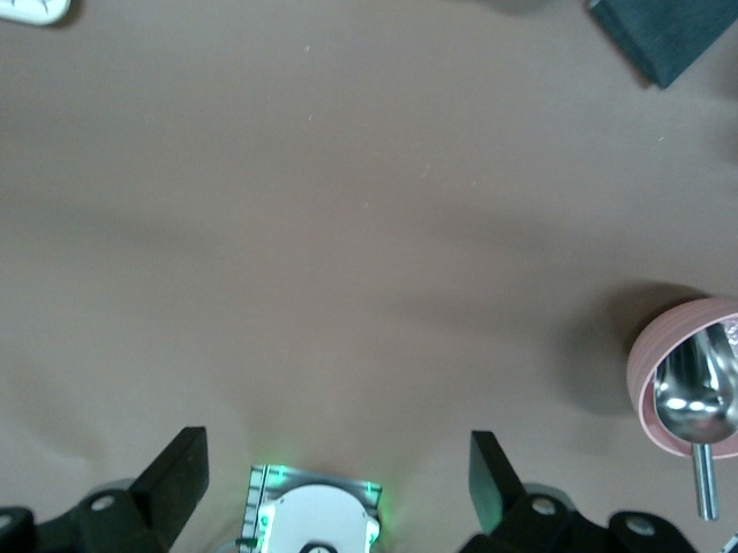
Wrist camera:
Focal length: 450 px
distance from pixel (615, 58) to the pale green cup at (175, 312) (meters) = not in frame
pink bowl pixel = (648, 365)
